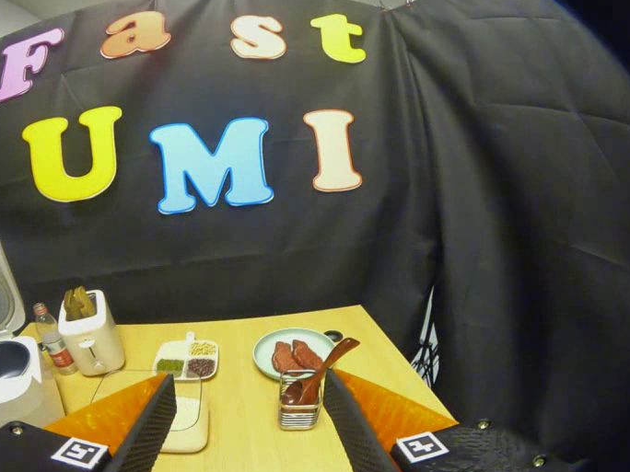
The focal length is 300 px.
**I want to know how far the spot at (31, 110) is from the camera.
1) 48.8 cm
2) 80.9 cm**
1)

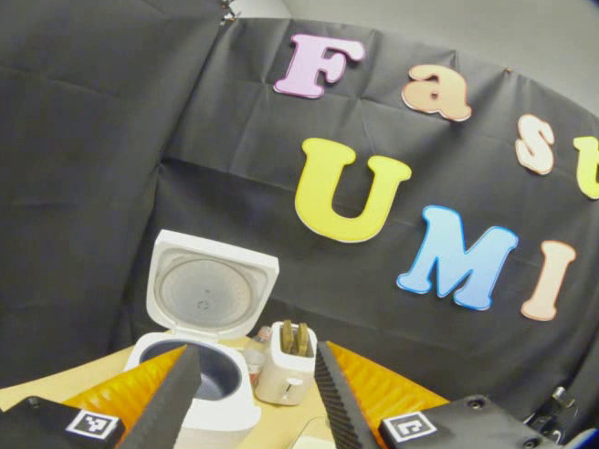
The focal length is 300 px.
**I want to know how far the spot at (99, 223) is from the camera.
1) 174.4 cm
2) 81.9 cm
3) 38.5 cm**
2)

